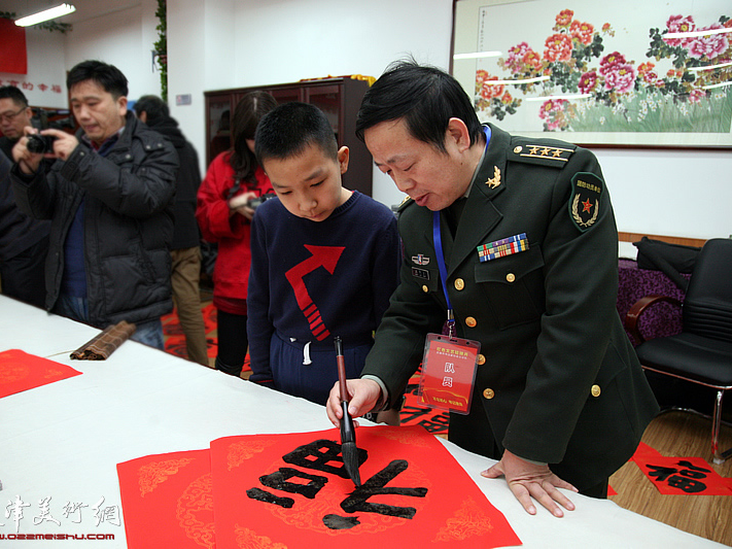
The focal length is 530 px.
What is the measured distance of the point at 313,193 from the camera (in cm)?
118

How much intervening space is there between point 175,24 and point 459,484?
5.62 m

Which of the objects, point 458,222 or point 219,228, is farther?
point 219,228

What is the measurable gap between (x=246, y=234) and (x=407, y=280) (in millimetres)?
1281

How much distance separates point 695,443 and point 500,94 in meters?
2.45

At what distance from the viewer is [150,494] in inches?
33.1

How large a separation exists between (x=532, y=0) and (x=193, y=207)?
254cm

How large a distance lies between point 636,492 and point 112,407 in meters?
1.85

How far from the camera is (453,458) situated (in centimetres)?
96

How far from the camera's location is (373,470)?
92 centimetres

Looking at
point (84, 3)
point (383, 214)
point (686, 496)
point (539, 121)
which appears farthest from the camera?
point (84, 3)

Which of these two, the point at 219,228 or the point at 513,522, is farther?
the point at 219,228

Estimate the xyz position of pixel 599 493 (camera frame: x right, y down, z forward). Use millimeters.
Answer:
(450, 422, 1023)

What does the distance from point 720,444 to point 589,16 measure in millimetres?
2508

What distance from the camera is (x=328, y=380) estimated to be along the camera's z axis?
52.0 inches

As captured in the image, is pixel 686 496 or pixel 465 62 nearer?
pixel 686 496

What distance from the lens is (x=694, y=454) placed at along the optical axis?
91.4 inches

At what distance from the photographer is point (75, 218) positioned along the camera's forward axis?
1.86m

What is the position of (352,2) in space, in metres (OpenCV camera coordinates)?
(-0.11, -2.24, 4.40)

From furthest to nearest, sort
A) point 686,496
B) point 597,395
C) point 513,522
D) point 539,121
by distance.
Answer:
point 539,121, point 686,496, point 597,395, point 513,522

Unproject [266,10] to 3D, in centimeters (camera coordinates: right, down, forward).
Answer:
(-93, -246, 499)

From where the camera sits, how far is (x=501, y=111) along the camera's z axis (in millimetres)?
3716

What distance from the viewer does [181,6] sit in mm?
5204
